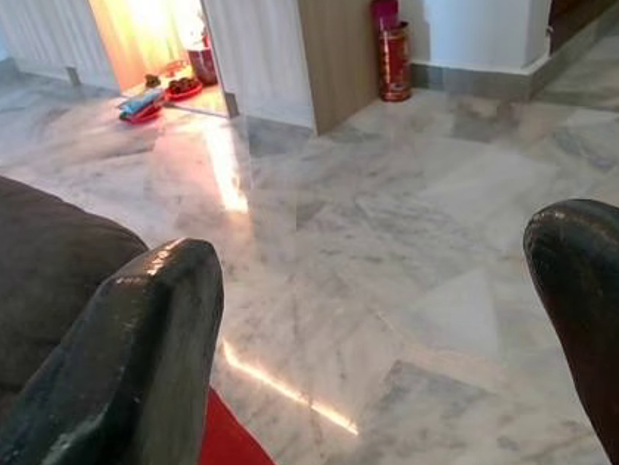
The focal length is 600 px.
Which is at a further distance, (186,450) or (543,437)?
(543,437)

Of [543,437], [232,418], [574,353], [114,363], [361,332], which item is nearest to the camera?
[114,363]

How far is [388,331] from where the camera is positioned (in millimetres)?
1029

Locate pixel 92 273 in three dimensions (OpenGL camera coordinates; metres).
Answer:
(-0.142, -0.027, -0.380)

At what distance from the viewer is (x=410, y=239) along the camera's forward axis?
124.2 centimetres

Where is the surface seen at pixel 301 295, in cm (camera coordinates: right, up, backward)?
(-1.6, -12.5, -114.0)

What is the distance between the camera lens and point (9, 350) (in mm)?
339

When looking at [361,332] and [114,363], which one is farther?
[361,332]

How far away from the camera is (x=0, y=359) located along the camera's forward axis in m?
0.34

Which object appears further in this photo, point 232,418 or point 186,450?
point 232,418

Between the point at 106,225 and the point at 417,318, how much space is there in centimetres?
72.5

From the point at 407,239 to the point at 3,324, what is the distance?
98.1 cm

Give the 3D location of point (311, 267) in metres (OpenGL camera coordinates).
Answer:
(0.004, -0.074, -1.208)

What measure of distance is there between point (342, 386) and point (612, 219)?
89.7cm

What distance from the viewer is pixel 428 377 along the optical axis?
93.3 cm

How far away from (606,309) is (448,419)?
849mm

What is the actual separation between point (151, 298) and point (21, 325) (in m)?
0.32

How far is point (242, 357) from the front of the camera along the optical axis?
102.7 centimetres

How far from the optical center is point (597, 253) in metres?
0.08

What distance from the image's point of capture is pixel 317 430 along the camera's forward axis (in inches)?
34.65

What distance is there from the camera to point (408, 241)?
123.8cm

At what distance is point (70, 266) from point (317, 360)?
2.201ft

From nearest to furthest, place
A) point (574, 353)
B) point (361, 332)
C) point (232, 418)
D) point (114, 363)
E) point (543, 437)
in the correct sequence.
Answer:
1. point (114, 363)
2. point (574, 353)
3. point (232, 418)
4. point (543, 437)
5. point (361, 332)
